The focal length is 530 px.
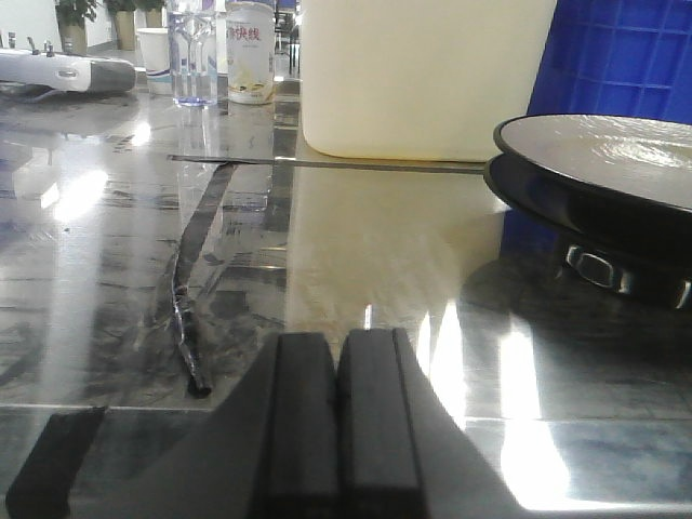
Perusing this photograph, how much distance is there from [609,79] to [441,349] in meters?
0.370

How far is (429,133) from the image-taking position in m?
0.503

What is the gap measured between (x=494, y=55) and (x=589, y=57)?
0.098 meters

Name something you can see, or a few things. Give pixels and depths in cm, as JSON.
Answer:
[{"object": "disk", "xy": [607, 157], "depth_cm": 38.0}]

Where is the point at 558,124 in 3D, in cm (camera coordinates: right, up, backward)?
(16.6, 8.2, -40.1)

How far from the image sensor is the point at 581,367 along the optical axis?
237 millimetres

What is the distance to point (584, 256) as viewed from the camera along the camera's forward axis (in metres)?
0.308

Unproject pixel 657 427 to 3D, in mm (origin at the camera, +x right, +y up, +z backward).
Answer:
(123, -73, -206)

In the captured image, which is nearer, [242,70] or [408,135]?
[408,135]

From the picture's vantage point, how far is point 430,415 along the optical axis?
8.3 cm

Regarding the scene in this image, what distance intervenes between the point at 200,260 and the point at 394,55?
26.9 cm

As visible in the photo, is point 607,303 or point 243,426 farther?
point 607,303

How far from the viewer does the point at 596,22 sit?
483mm

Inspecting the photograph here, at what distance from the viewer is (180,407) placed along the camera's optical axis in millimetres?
199

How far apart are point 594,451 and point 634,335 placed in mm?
89

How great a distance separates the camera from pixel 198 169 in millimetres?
465

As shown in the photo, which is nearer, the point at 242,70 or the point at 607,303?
the point at 607,303

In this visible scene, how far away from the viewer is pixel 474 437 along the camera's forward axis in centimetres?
19.9
